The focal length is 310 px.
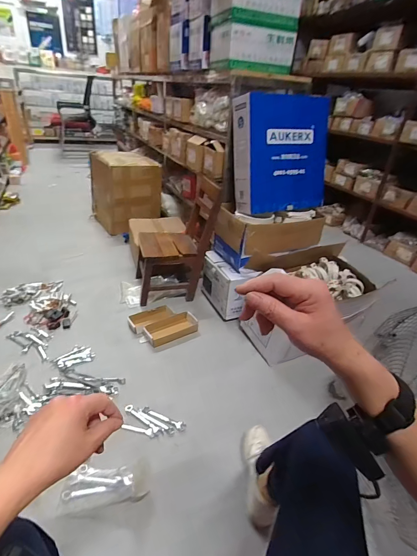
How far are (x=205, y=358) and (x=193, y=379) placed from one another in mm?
103

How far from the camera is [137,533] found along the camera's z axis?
0.722 meters

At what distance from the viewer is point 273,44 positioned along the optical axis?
4.268ft

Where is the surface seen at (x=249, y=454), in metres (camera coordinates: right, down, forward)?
(0.118, 0.504, 0.892)

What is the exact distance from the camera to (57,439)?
288 mm

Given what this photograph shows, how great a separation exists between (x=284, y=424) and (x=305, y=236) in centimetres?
83.3

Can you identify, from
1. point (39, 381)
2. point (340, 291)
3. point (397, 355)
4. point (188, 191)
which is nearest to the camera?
point (397, 355)

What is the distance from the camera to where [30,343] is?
1.230 meters

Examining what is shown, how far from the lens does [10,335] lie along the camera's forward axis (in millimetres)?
1260

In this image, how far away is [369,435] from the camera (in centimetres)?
29.8

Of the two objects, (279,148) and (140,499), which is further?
(279,148)

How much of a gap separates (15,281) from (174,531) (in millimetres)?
1304

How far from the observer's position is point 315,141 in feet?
4.592

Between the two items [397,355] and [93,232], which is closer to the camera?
[397,355]

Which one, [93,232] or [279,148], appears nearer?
[279,148]

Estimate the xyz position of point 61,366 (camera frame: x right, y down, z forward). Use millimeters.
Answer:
(-534, 322, 1133)

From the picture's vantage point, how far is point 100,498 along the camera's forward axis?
2.527ft

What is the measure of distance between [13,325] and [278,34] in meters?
1.639

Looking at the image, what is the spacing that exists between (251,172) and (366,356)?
112.2cm

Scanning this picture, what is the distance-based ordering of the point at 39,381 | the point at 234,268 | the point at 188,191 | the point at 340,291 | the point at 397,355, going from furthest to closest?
the point at 188,191
the point at 234,268
the point at 340,291
the point at 39,381
the point at 397,355

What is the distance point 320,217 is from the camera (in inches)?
59.82

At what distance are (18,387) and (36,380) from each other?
6.1 centimetres

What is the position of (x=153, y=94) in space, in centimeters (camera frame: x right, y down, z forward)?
(-40.1, -134.7, 229.7)
